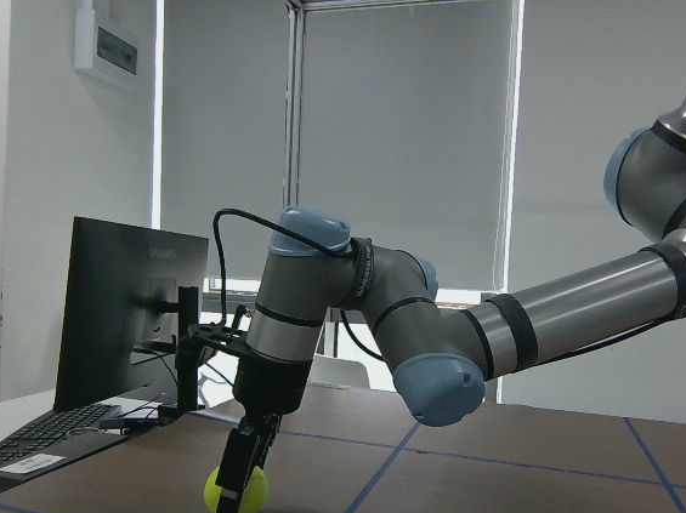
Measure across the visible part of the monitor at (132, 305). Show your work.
True size ~ 31.3 cm
Edges: (124, 393), (141, 226)
Size in pixels = sqrt((141 - 124)**2 + (393 - 226)**2) = 168 px
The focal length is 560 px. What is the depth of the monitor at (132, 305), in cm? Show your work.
Distance from the camera = focal length * true size / size in pixels = 560 * 31.3 / 168 = 104.3 cm
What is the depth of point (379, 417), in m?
1.078
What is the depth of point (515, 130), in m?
2.443
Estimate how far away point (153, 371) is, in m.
1.162
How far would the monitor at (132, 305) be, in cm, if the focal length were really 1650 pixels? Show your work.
Distance from the camera = focal length * true size / size in pixels = 1650 * 31.3 / 168 = 307.4 cm
